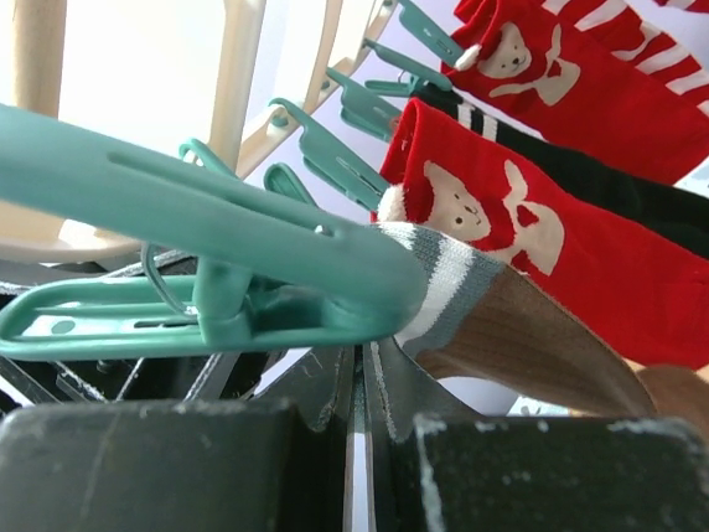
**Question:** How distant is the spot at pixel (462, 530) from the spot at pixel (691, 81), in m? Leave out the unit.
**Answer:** 0.446

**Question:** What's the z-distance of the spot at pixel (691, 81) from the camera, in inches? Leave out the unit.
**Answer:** 14.3

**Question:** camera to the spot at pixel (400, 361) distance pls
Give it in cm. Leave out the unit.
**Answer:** 10.1

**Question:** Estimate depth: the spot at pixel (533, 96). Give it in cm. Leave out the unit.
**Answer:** 35.5

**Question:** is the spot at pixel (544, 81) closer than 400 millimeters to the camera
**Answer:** Yes

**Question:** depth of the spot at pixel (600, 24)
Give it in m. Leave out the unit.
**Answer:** 0.335

